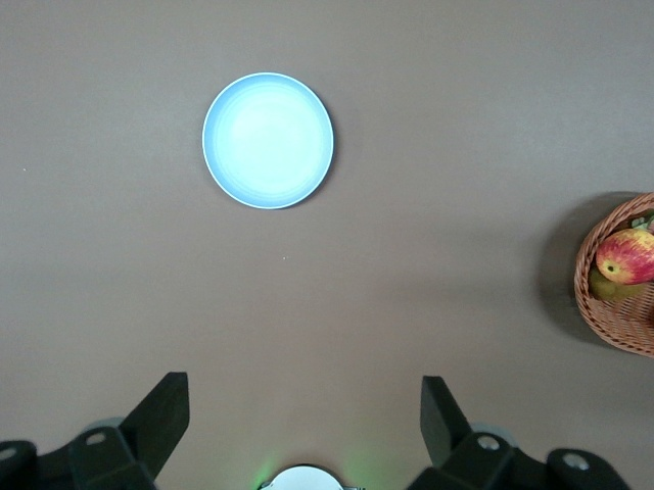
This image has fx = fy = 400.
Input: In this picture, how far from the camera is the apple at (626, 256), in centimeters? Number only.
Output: 50.5
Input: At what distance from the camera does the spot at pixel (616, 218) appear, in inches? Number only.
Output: 21.4
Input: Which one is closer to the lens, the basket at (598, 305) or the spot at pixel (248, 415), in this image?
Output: basket at (598, 305)
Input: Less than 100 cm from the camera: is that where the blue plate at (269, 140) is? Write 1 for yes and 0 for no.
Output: 1
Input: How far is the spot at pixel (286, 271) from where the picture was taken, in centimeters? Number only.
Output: 65.3
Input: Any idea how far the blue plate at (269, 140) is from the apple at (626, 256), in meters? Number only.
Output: 0.518
